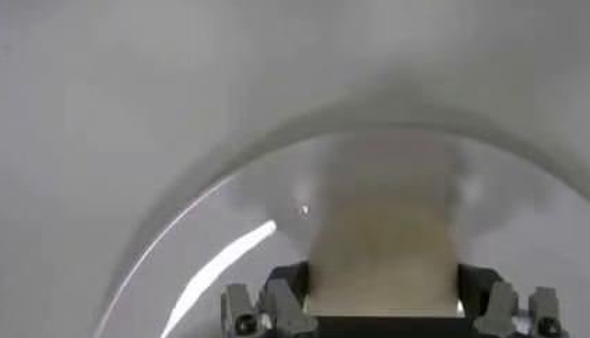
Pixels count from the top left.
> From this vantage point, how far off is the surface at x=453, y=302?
approximately 242 millimeters
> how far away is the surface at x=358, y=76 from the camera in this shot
approximately 267 millimeters
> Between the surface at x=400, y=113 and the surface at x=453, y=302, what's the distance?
approximately 109 millimeters
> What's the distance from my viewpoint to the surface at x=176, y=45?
approximately 283 millimeters
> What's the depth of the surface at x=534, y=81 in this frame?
approximately 253 millimeters
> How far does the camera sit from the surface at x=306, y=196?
approximately 249 millimeters
